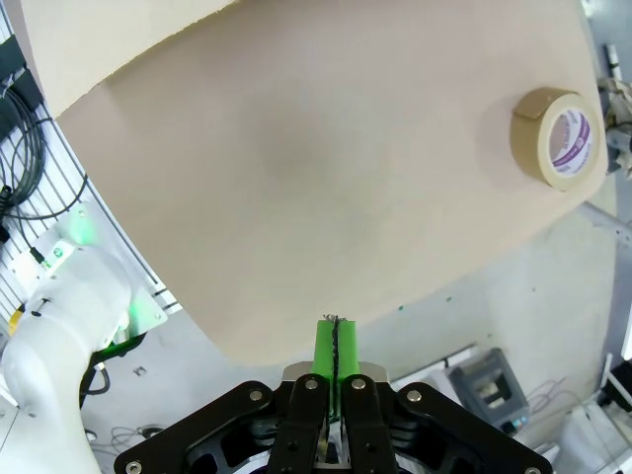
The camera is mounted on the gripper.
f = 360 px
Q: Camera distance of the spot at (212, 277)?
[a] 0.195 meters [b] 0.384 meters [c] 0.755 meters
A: b
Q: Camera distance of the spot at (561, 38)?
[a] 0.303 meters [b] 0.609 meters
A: a
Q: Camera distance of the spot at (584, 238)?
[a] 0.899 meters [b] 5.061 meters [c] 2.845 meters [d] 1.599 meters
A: d
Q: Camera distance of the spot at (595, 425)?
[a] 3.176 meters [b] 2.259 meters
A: b
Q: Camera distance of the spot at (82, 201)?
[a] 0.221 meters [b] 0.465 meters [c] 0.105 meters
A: b
